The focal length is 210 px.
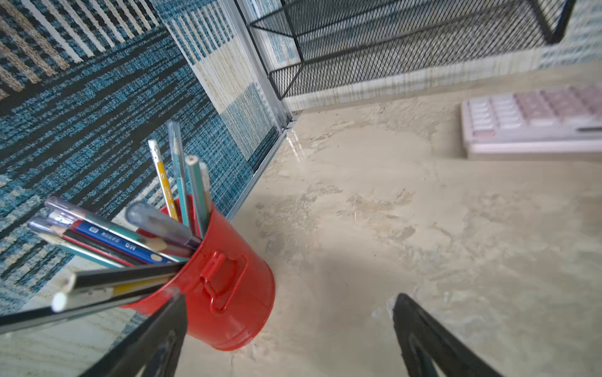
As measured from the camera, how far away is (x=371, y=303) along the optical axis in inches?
7.25

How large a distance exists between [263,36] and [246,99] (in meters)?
0.12

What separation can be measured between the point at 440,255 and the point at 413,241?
0.02m

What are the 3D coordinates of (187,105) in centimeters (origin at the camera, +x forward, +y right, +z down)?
(36.5, -18.0, -12.5)

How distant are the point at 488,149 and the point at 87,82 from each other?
1.515ft

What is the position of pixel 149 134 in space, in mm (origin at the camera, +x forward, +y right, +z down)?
(318, -214, -68)

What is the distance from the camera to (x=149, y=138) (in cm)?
31.6

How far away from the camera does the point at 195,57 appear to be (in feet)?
1.24

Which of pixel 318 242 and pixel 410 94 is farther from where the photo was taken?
pixel 410 94

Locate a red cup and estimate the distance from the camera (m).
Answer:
(228,294), 0.173 m

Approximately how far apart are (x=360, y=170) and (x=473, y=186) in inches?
4.84

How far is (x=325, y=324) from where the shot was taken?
0.19 m

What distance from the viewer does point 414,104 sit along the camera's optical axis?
35.1cm

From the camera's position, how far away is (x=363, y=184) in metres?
0.28

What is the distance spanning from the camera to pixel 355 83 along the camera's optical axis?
42.0 centimetres

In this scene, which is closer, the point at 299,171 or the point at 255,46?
the point at 299,171

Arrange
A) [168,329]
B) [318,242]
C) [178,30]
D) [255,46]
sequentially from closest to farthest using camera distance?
[168,329]
[318,242]
[178,30]
[255,46]

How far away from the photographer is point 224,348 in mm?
196
